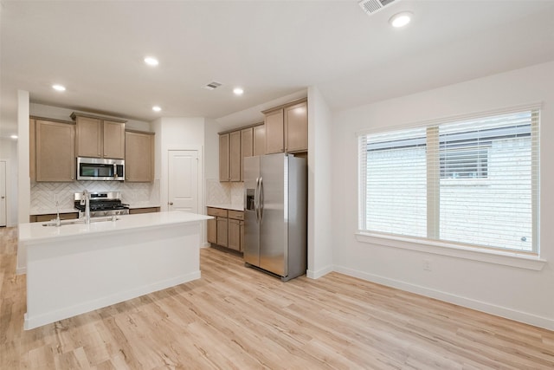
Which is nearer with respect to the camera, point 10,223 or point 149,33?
point 149,33

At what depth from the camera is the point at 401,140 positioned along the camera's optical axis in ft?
11.1

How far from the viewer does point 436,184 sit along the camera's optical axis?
10.2 feet

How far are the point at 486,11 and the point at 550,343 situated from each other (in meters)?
2.78

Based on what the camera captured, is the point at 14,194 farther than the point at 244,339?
Yes

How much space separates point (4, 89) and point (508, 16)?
6051mm

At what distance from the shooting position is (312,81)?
3.47 m

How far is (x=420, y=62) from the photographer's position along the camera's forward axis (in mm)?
2801

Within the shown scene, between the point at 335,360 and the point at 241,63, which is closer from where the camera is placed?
the point at 335,360

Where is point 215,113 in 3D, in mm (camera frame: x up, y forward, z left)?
(1407, 5133, 1227)

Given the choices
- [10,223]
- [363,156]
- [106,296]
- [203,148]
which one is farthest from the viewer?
[10,223]

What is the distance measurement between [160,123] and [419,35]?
15.6 feet

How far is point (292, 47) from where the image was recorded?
8.57ft

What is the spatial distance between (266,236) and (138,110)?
3.44m

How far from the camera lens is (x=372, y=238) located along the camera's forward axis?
3.57 meters

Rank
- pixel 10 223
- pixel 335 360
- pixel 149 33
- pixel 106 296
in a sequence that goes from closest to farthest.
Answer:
pixel 335 360, pixel 149 33, pixel 106 296, pixel 10 223

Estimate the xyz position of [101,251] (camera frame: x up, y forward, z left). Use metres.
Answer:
(-0.72, 2.82, 1.91)

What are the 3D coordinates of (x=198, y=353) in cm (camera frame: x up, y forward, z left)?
(-134, 207, 63)

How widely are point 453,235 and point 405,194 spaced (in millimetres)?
695

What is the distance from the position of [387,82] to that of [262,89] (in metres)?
1.68

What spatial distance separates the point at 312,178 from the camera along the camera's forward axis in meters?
3.68

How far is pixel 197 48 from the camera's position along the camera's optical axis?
2.63 meters

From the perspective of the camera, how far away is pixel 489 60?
8.34ft
